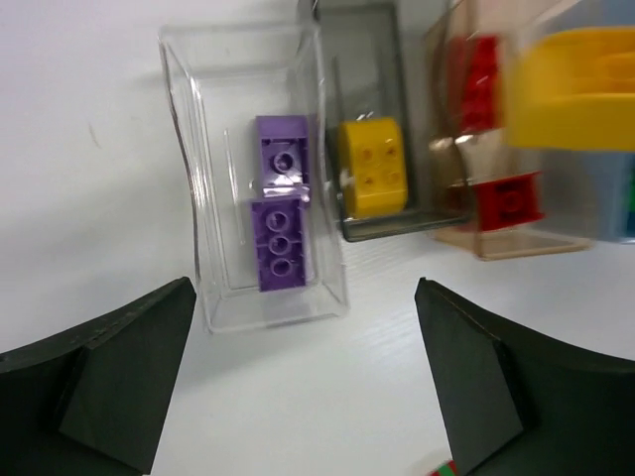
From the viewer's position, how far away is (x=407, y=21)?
0.890 ft

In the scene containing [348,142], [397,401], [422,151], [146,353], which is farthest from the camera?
[397,401]

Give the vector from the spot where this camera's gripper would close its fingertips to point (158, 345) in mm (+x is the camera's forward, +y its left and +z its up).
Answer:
(-32, 43, -14)

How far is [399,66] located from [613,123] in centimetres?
19.0

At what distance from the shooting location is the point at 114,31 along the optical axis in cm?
24.1

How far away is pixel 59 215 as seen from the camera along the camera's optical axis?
0.810 feet

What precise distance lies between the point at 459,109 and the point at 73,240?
0.886 feet

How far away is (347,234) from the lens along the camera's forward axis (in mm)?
219

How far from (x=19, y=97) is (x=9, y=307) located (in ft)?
0.435

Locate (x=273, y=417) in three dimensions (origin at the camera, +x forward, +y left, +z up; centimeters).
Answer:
(28.7, 3.6, -13.3)

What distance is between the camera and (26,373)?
6.6cm

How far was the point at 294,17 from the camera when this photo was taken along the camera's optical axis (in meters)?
0.258

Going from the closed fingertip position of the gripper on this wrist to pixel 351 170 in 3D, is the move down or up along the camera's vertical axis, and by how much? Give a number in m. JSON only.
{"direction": "up", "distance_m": 0.060}

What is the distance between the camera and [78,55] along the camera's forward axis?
9.40 inches

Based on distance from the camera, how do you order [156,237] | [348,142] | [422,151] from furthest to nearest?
[422,151], [156,237], [348,142]

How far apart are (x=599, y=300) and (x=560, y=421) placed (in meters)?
0.330

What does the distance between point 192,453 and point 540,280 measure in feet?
0.979

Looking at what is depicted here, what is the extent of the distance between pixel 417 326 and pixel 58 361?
26.0 cm

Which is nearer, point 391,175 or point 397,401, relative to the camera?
point 391,175

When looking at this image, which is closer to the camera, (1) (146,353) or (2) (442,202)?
(1) (146,353)

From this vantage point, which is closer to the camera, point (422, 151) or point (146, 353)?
point (146, 353)

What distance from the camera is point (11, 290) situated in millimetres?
247

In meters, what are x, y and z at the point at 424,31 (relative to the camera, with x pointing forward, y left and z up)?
(0.274, -0.073, 0.147)

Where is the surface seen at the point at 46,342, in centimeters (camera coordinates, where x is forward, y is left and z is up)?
(8.6, 6.2, -2.3)

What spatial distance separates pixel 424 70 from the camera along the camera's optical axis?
27.6cm

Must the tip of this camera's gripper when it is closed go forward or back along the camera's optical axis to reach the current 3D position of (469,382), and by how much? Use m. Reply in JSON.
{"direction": "back", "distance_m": 0.052}

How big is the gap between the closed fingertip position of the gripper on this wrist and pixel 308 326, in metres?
0.142
